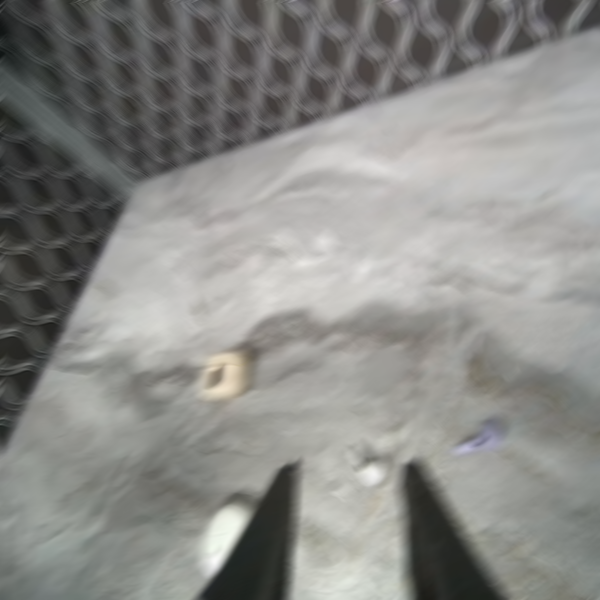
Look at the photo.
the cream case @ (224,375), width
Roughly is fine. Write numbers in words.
six centimetres
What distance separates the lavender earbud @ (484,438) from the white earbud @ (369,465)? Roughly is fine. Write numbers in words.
nine centimetres
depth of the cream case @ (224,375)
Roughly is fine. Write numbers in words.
thirty-four centimetres
